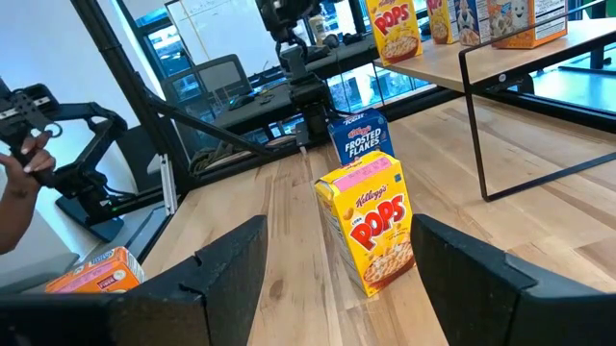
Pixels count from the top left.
Prompt: Where along the depth axis is the blue cereal box seen at column 358, row 133, counting from the camera in centimetres?
Response: 41.7 cm

Prompt: Work out where to send the fingers, relative to themselves, to reach the orange box seen at column 112, row 274. In centimetres, please.
Response: 19.3 cm to the left; 12.7 cm down; 13.2 cm forward

Prompt: Robot, how far are your fingertips from the yellow cereal box seen at column 362, row 195 in centimetres?
Response: 16.6 cm

Prompt: The blue cereal box seen at column 358, row 133 sits on which side of the fingers, left or right?
Response: right

